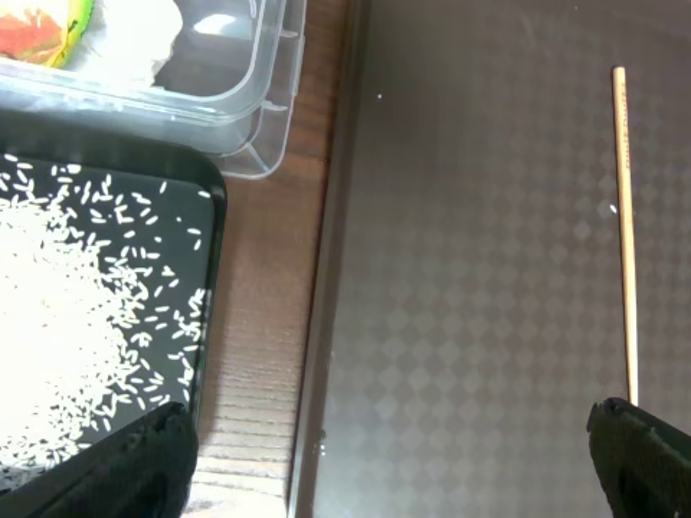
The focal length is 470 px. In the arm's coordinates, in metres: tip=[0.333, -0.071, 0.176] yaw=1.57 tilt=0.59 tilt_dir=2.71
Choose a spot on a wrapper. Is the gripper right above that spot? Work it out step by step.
Wrapper: at (12, 30)
Where the gripper would land: (302, 341)
Error right in the picture ≈ -0.141 m
Error up in the picture ≈ 0.150 m
Picture right, in the arm's axes = (cos(yaw), sin(yaw)) = (cos(1.57), sin(1.57)) = (0.001, 1.000)
Picture up, in the arm's axes = (-sin(yaw), cos(yaw)) = (-1.000, 0.001)
Move = error right · picture right + error up · picture up = -0.141 · (0.001, 1.000) + 0.150 · (-1.000, 0.001) = (-0.150, -0.141) m
Goal = tip + move = (0.333, -0.071) + (-0.150, -0.141) = (0.183, -0.212) m
Distance to move = √((-0.150)² + (-0.141)²) = 0.206 m
Lined up (within 0.02 m)? 0.206 ≥ 0.02, so no
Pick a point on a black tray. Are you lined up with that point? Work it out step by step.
Black tray: at (215, 216)
Where the gripper would land: (302, 341)
Error right in the picture ≈ -0.050 m
Error up in the picture ≈ 0.070 m
Picture right, in the arm's axes = (cos(yaw), sin(yaw)) = (cos(1.57), sin(1.57)) = (0.001, 1.000)
Picture up, in the arm's axes = (-sin(yaw), cos(yaw)) = (-1.000, 0.001)
Move = error right · picture right + error up · picture up = -0.050 · (0.001, 1.000) + 0.070 · (-1.000, 0.001) = (-0.070, -0.050) m
Goal = tip + move = (0.333, -0.071) + (-0.070, -0.050) = (0.263, -0.121) m
Distance to move = √((-0.070)² + (-0.050)²) = 0.086 m
Lined up (within 0.02 m)? 0.086 ≥ 0.02, so no
